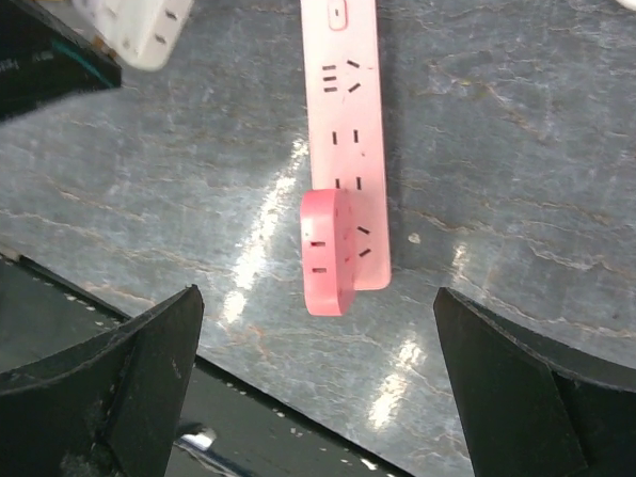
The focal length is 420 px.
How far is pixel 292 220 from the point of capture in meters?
0.289

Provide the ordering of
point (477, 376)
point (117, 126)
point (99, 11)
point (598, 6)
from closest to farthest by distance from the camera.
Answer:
point (477, 376) → point (99, 11) → point (598, 6) → point (117, 126)

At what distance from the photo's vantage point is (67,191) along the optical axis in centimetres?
32.6

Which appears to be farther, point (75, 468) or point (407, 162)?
point (407, 162)

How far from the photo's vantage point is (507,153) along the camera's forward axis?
0.839ft

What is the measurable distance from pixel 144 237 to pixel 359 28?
0.688 feet

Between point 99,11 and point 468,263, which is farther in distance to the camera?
point 468,263

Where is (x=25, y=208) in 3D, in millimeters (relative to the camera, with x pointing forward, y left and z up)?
(336, 236, 24)

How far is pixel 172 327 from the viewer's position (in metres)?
0.121

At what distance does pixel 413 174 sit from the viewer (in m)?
0.269

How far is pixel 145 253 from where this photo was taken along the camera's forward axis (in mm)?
316

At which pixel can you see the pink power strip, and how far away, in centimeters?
(345, 112), 24.7 centimeters

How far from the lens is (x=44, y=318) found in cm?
33.9

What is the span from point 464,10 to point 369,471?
12.32 inches

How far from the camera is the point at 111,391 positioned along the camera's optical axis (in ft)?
0.286

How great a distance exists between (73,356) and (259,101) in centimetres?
23.1

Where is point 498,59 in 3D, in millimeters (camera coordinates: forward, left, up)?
(252, -110, 109)

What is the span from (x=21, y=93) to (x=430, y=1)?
23.1cm
